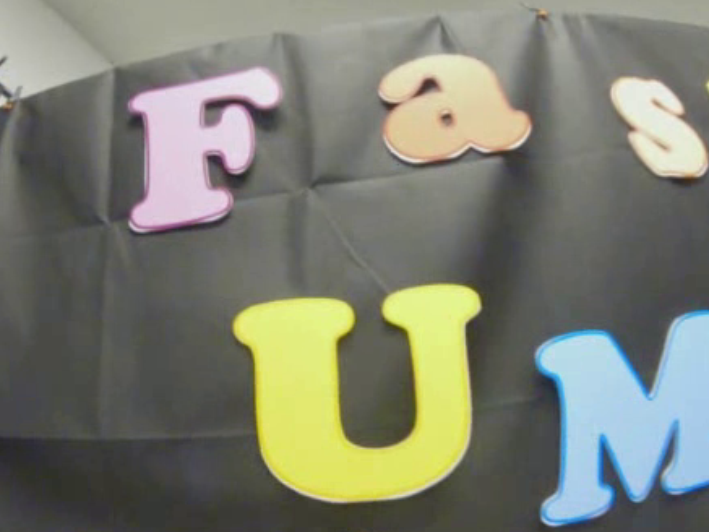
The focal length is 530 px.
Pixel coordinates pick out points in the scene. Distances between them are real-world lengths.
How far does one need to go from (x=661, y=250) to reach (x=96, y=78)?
119.5 centimetres

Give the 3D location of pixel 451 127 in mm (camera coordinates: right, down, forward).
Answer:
(180, -273, 874)

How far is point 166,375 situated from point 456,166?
0.606m

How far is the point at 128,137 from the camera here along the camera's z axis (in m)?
0.915

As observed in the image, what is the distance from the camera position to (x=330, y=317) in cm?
74.8

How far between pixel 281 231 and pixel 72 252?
0.379m

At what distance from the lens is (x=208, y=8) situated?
2.186m

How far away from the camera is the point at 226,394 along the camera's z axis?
0.719 metres

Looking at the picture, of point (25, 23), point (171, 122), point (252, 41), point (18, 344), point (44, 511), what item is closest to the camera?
point (44, 511)

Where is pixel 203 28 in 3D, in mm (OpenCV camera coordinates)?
(-681, -1400, 2317)

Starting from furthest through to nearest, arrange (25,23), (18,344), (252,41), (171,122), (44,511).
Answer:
(25,23) > (252,41) > (171,122) > (18,344) > (44,511)

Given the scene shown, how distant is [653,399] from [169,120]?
3.286ft

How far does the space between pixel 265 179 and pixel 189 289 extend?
0.253 m

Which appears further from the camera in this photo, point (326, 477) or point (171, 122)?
point (171, 122)

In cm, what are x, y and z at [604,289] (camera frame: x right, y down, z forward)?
(39.8, 3.1, 74.9)

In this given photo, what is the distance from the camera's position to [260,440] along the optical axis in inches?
27.10

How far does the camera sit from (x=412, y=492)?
0.660 m

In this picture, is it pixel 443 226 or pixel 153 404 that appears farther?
pixel 443 226

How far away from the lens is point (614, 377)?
693 millimetres

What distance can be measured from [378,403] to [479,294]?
0.233m

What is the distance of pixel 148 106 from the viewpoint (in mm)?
934

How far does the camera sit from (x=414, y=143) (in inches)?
34.34

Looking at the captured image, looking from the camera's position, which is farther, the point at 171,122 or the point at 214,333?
the point at 171,122
